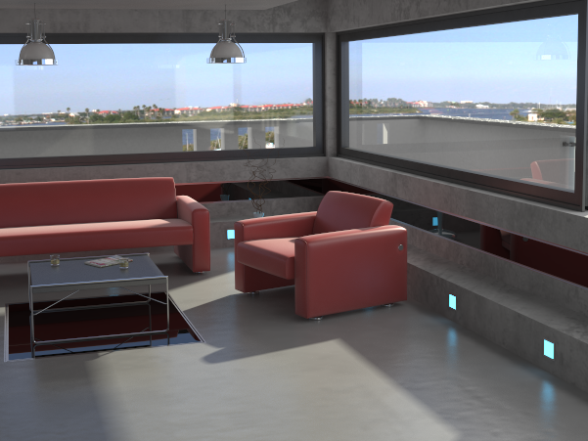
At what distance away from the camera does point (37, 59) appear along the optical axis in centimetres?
765

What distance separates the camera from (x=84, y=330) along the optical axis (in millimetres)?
6731

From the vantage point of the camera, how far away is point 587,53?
5977 millimetres

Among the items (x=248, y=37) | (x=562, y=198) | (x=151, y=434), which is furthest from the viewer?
(x=248, y=37)

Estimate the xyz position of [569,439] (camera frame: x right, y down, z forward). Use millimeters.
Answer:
(1450, 1150, 4754)

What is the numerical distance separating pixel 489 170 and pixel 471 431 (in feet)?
10.1

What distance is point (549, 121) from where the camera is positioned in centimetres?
655

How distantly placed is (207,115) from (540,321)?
5341mm

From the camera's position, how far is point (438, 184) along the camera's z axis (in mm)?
7875

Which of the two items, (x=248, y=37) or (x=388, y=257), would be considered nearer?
(x=388, y=257)

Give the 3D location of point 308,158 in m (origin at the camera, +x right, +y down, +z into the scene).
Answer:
(0.17, -0.74, 10.45)

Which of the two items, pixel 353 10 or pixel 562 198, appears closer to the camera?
pixel 562 198

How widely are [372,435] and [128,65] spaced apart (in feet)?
20.4

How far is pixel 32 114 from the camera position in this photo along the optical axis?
949 centimetres

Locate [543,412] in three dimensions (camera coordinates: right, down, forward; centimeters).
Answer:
(142, 109, 513)

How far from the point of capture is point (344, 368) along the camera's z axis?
19.2 ft

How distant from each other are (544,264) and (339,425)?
7.63ft

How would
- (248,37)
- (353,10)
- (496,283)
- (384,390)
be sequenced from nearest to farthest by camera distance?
(384,390) < (496,283) < (353,10) < (248,37)

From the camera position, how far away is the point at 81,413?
507 cm

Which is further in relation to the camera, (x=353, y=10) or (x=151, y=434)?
(x=353, y=10)

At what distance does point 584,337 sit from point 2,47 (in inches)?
267

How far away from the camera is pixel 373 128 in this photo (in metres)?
9.64

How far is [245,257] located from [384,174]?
2195 millimetres
